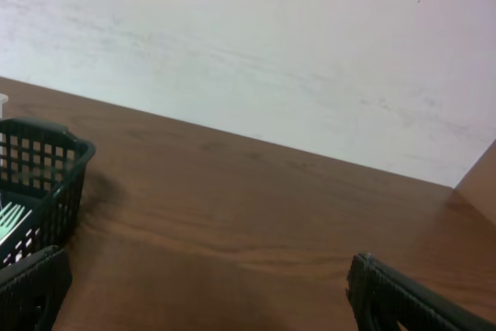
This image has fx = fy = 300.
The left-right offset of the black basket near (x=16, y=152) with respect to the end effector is 207 mm to the left.
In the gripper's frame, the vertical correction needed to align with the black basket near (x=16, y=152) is 50 mm down.
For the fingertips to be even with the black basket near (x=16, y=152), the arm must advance 223 mm.
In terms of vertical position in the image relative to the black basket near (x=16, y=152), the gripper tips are further down.
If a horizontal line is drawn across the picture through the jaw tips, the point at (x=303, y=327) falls below it.
